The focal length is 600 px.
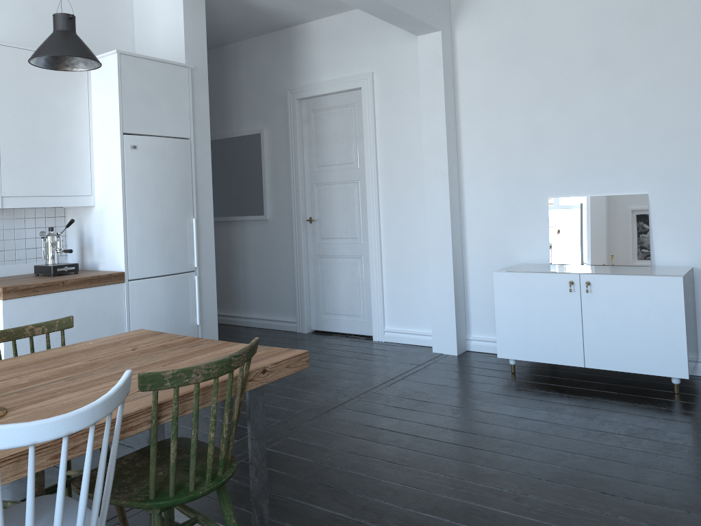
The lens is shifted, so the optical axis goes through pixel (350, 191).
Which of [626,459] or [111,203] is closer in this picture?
[626,459]

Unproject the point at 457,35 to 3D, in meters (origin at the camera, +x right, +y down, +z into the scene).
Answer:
(0.90, -1.31, 5.08)

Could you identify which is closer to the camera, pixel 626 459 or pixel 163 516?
pixel 163 516

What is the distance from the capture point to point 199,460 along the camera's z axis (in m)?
1.96

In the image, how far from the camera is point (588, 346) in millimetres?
3942

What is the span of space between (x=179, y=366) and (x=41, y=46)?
2.18 m

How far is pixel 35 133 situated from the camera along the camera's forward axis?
3917 mm

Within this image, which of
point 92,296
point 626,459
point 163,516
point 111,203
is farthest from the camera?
point 111,203

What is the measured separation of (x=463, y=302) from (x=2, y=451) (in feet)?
13.3

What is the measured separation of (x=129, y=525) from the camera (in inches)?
95.7

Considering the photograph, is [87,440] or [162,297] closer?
[87,440]

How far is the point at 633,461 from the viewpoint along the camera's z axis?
2.80 meters

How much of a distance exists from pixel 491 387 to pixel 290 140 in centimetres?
319

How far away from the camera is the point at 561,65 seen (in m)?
4.58

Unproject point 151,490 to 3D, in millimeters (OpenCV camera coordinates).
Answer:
(-561, 842, 1700)

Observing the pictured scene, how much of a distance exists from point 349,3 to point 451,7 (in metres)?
1.25

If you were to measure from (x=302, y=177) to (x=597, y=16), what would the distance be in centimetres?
306

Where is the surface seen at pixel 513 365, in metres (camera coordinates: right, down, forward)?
(1.17, 1.25, 4.31)

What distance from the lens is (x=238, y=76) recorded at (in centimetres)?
658

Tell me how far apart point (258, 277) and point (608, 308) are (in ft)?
12.1

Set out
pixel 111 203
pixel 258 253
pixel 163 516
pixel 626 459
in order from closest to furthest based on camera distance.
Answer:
pixel 163 516 < pixel 626 459 < pixel 111 203 < pixel 258 253

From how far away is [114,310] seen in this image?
3964 millimetres

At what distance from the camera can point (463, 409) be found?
3606 mm
